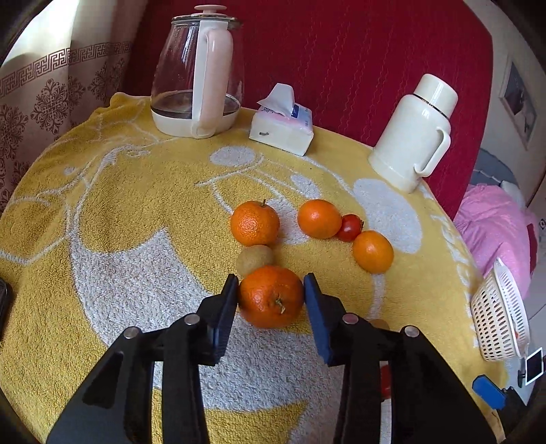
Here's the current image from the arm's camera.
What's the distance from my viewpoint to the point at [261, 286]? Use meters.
Relative to the camera, the point at [261, 286] sits at a depth of 0.111 m.
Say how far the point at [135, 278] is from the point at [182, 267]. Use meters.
Going straight from the point at [135, 278] to the point at [182, 267] covers 0.038 m.
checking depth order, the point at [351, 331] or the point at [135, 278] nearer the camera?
Out of the point at [351, 331] and the point at [135, 278], closest to the camera is the point at [351, 331].
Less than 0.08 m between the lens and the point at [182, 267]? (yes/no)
No
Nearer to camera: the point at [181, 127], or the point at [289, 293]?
Of the point at [181, 127] and the point at [289, 293], the one in front from the camera's view is the point at [289, 293].
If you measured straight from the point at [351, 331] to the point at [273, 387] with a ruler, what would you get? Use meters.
From the point at [351, 331] to the point at [273, 387] it is 0.077 m.
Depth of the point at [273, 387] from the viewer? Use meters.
The distance between the lens and the point at [273, 387] is 0.104 m.
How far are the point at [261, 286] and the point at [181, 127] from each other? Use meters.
The 3D distance between the point at [261, 286] and the point at [181, 127] comes to 0.254 m.
